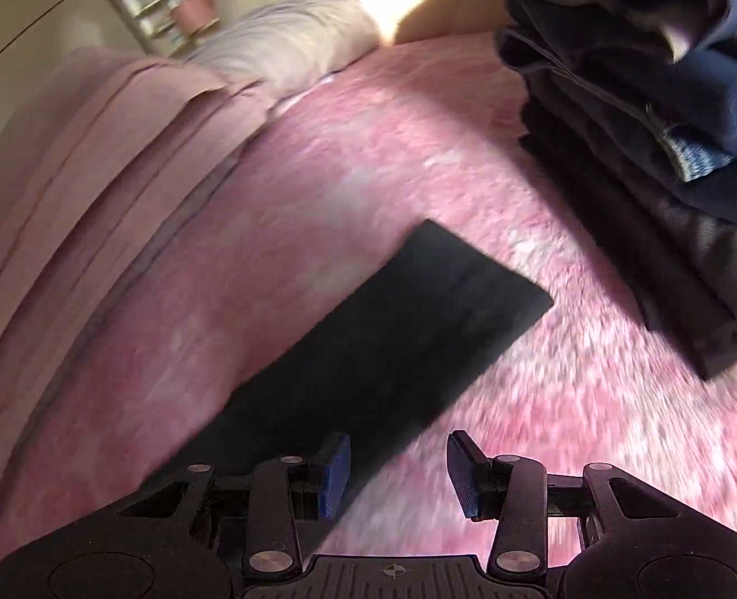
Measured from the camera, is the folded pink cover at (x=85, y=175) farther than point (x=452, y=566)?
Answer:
yes
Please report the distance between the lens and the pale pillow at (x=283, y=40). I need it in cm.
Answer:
Approximately 48.8 cm.
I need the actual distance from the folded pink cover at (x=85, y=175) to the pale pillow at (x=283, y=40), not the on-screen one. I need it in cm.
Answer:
Around 30.5 cm, point to point.
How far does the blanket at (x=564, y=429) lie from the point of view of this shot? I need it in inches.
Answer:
Roughly 6.3 in.
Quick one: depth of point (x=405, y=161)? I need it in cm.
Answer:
It's roughly 32.8 cm from the lens.
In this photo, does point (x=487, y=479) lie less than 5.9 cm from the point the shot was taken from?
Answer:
no
